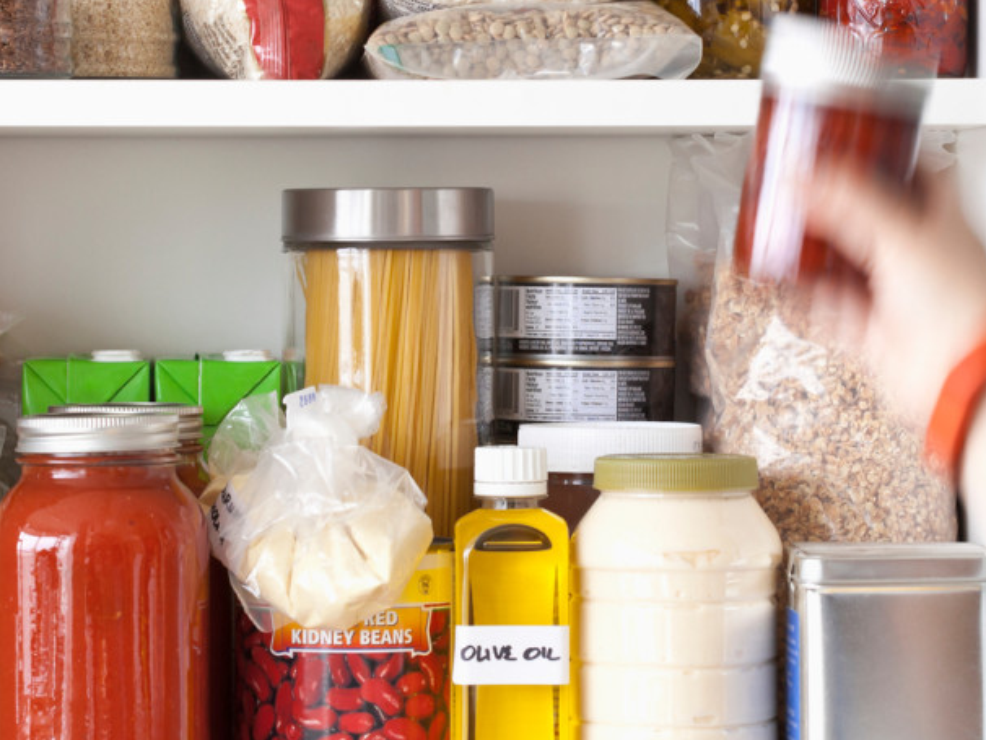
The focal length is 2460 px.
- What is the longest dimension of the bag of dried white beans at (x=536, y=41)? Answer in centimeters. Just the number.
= 14.6
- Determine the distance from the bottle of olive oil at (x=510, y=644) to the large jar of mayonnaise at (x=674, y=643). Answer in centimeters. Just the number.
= 7.0
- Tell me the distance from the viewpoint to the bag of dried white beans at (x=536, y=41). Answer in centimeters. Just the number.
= 107.9
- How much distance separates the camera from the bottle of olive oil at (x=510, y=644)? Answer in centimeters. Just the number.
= 104.9
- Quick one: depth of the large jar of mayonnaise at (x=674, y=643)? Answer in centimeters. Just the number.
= 105.0
